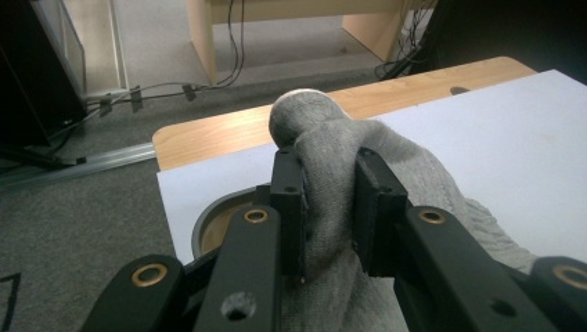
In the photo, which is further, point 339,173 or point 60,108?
point 60,108

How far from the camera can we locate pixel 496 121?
19.22 inches

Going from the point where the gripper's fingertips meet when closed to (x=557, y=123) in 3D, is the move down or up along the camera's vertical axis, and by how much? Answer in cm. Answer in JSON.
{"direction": "up", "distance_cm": 7.3}

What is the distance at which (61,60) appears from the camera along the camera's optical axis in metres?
1.10

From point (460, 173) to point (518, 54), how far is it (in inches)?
43.83

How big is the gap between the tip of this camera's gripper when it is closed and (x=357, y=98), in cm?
44.4

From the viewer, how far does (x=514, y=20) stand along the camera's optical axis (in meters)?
1.17

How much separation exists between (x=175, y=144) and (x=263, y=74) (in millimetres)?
1473

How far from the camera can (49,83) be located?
3.722 feet

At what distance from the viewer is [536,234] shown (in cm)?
34.3

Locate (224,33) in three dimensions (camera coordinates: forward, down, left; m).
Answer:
(2.042, -0.903, 0.468)

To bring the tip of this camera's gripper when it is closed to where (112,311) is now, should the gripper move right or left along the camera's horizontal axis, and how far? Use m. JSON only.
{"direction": "left", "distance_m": 0.041}

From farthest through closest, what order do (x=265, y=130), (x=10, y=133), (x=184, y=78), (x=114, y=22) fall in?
1. (x=114, y=22)
2. (x=184, y=78)
3. (x=10, y=133)
4. (x=265, y=130)

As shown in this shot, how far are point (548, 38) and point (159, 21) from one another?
7.421 ft

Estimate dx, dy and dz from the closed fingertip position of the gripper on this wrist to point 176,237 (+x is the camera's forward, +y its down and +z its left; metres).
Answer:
(0.187, 0.069, 0.126)

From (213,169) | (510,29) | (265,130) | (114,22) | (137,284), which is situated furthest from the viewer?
(114,22)

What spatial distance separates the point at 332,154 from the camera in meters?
0.08

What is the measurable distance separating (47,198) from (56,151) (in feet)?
0.82

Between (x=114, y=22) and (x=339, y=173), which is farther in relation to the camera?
(x=114, y=22)

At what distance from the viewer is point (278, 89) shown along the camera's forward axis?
1.70 meters

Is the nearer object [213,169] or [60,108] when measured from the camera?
[213,169]

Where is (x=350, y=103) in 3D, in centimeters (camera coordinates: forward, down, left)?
(51.6, -10.9, -9.8)

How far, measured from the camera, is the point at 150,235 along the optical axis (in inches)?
40.90

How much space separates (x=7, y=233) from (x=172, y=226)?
1098 millimetres

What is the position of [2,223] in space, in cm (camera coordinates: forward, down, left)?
(102.3, 19.6, 99.8)

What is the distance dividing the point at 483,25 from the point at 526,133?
1.11m

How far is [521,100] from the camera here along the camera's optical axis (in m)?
0.54
